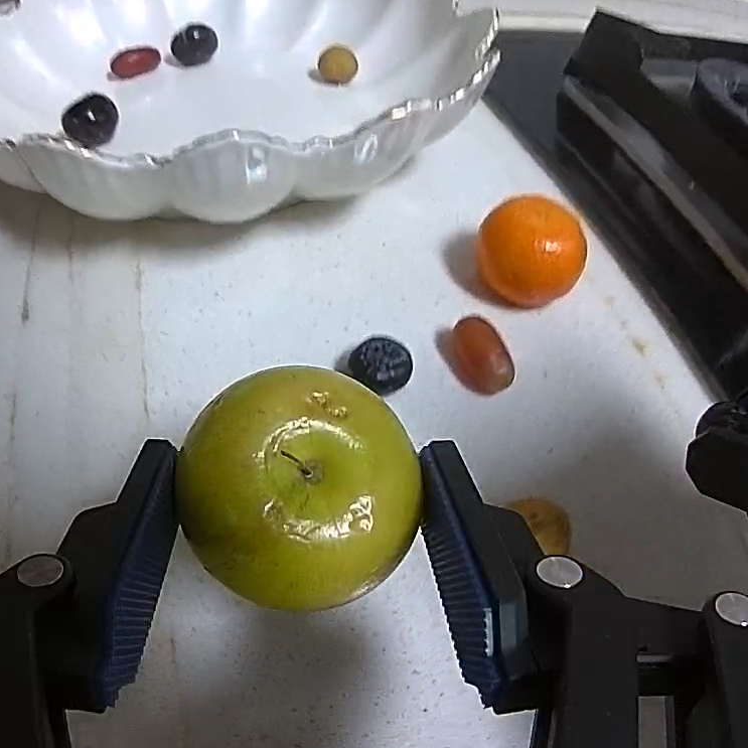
Q1. Is the green apple slimmer than 78mm?
A1. Yes.

Q2. is the white bowl at (x=203, y=175) down or up from the green apple in the frame
A2. Up.

Q3. If a person carried the white bowl at (x=203, y=175) to the green apple, would they be moving it farther from the camera or closer to the camera?
A3. Closer.

